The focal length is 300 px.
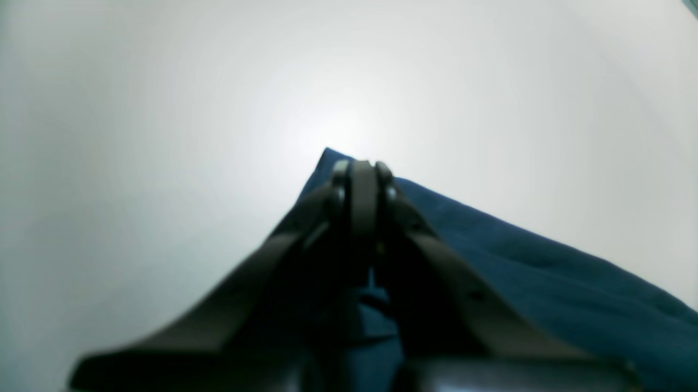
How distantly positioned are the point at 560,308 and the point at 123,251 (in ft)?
0.764

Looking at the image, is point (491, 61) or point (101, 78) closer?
point (101, 78)

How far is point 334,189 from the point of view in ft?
0.336

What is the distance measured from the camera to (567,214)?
200 millimetres

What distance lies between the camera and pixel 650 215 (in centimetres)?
21.7

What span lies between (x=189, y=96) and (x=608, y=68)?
347mm

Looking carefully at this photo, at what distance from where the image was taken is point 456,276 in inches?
2.65

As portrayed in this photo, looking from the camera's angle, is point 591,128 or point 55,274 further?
point 591,128

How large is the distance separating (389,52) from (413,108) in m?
0.048

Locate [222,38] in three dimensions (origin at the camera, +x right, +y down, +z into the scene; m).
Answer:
(-0.084, -0.103, 0.187)

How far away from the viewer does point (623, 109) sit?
0.253 metres

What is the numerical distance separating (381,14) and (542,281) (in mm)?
216

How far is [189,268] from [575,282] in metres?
0.214

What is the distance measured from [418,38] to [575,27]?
0.175 m

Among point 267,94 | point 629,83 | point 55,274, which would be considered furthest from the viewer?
point 629,83

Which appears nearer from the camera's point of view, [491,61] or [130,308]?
[130,308]

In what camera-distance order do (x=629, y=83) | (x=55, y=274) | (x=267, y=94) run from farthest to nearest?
(x=629, y=83) → (x=267, y=94) → (x=55, y=274)

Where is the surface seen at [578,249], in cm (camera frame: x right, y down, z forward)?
(14.7, 3.3, 19.3)

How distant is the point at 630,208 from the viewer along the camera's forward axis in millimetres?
215

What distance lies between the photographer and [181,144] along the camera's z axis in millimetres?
159

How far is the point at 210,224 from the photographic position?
149 mm

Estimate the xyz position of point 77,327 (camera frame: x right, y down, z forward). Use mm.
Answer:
(-118, 54, 123)

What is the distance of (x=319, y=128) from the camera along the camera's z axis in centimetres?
18.1
